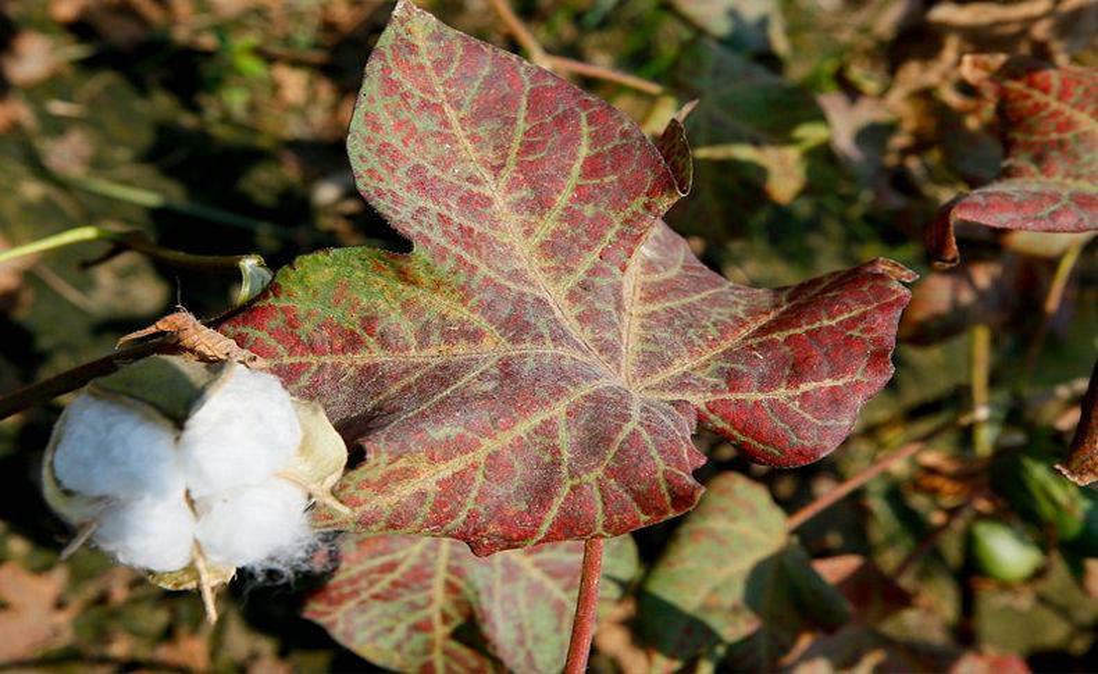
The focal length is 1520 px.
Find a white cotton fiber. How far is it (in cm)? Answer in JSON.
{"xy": [239, 434], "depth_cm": 30.5}
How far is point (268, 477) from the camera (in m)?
0.312
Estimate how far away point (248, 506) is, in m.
0.310
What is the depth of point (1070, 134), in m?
0.449
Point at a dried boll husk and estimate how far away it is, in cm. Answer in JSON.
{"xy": [191, 470], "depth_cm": 30.6}
